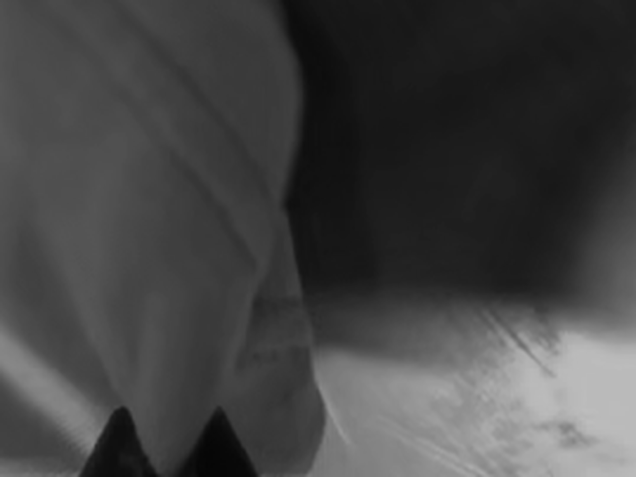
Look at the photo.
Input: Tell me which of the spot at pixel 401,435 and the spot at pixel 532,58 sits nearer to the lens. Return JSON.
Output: {"value": "spot at pixel 532,58"}
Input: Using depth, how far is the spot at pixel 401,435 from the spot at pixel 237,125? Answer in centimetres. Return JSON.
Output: {"value_cm": 5.0}
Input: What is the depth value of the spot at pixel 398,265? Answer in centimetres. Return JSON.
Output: {"value_cm": 10.4}
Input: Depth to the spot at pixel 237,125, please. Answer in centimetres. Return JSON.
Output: {"value_cm": 9.8}
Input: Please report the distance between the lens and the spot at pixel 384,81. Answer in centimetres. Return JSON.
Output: {"value_cm": 9.5}
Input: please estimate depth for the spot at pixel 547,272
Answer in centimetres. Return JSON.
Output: {"value_cm": 10.1}
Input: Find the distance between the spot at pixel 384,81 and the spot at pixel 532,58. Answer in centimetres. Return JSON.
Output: {"value_cm": 1.6}
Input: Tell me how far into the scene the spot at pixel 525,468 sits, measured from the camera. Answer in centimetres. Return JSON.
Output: {"value_cm": 11.3}
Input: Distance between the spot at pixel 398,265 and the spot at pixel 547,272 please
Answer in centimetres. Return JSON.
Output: {"value_cm": 1.8}
